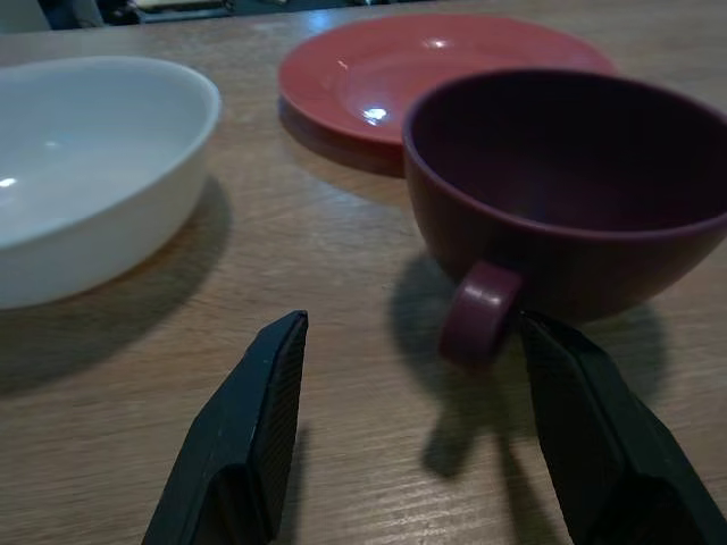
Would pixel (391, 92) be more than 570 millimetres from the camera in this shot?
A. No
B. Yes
A. No

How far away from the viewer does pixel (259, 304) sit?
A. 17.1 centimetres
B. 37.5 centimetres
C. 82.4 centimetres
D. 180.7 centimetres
A. 17.1 centimetres

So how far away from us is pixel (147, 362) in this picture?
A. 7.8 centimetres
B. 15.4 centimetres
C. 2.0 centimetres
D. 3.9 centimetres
B. 15.4 centimetres

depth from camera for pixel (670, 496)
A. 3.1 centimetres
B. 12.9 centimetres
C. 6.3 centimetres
C. 6.3 centimetres

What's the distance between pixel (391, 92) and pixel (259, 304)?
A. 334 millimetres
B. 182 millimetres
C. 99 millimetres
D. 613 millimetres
B. 182 millimetres

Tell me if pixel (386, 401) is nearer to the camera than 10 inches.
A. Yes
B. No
A. Yes

